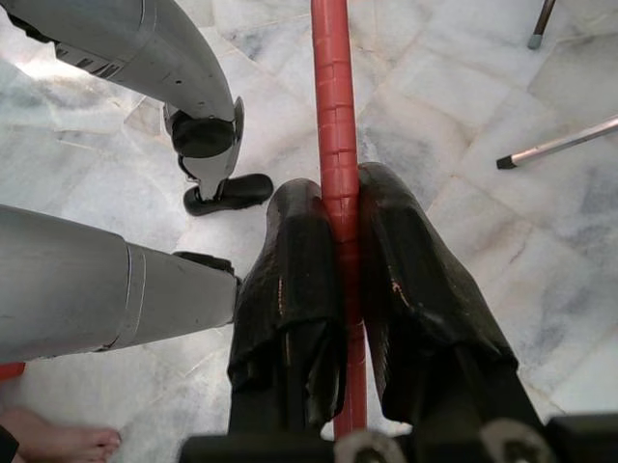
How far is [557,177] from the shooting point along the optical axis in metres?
0.813

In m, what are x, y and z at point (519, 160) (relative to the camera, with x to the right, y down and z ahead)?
(0.434, -0.140, 0.793)

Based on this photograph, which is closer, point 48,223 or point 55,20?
point 48,223

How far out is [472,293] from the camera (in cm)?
7.1

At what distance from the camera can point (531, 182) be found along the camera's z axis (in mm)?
811

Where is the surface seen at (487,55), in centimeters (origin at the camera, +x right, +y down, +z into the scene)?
(41.4, -40.4, 89.3)

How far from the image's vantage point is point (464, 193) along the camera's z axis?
81.0 cm

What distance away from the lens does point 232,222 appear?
2.655ft

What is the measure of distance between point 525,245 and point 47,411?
1.006 m

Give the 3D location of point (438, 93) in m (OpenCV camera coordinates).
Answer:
(0.293, -0.308, 0.872)

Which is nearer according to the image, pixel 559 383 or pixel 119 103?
pixel 559 383

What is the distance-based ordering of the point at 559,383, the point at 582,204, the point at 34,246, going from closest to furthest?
the point at 34,246, the point at 559,383, the point at 582,204

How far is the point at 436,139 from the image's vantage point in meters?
0.843

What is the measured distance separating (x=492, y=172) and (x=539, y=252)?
0.188 meters

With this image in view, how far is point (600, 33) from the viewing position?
0.904 metres

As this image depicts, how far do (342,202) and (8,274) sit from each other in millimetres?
203

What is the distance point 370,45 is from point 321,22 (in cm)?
92.2

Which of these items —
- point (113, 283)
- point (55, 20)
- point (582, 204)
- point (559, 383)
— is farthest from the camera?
point (582, 204)

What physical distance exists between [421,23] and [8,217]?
96.2 centimetres

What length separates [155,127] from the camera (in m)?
0.883

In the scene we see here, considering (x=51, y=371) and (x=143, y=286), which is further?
(x=51, y=371)

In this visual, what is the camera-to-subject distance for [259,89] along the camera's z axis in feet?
2.924

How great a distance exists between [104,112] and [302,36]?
50.4 centimetres
